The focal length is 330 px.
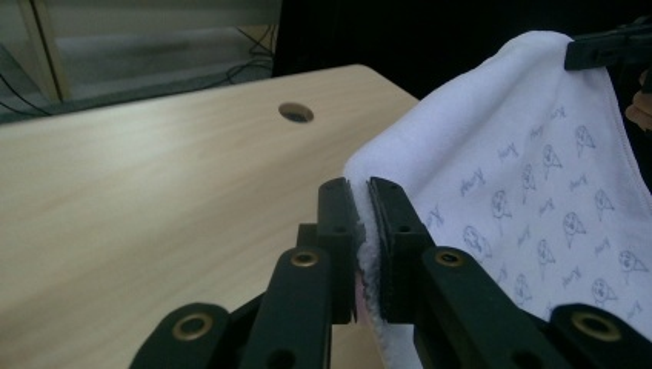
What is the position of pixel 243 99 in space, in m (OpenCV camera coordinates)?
(-0.107, -0.113, 0.442)

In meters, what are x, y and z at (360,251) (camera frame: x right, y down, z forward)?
(0.010, 0.018, 0.091)

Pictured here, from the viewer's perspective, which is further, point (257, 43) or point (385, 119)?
point (257, 43)

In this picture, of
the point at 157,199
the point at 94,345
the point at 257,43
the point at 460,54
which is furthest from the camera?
the point at 257,43

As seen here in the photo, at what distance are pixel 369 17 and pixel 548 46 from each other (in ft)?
3.56

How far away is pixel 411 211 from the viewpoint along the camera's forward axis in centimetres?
8.7

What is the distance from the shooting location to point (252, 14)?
1680 mm

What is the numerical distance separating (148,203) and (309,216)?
0.14m

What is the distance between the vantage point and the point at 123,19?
4.105ft

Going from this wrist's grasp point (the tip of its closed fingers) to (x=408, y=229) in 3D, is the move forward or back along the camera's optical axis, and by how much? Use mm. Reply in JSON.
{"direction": "back", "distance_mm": 33}

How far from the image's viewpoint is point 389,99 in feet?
1.86

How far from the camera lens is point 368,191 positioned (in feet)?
0.39

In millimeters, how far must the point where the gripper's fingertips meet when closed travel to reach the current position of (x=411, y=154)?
57

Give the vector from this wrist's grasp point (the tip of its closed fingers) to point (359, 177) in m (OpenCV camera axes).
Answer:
(0.003, -0.009, 0.018)

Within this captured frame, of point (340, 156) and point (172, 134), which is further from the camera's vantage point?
point (340, 156)

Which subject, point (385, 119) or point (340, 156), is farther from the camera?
point (385, 119)

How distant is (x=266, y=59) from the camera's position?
2.02 m

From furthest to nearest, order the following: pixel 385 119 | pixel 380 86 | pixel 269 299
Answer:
1. pixel 380 86
2. pixel 385 119
3. pixel 269 299

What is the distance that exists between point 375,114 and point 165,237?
0.35 m

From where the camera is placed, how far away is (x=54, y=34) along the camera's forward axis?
112.2 cm

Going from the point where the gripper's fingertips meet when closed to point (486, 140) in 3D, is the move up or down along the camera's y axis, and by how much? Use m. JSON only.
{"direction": "up", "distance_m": 0.033}

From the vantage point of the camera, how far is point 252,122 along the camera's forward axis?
0.41m

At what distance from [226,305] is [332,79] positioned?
0.42 m

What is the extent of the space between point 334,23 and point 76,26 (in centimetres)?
92.2

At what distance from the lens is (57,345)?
0.648ft

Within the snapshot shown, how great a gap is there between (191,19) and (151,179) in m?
1.42

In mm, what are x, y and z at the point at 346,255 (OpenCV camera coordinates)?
(5, 17, 78)
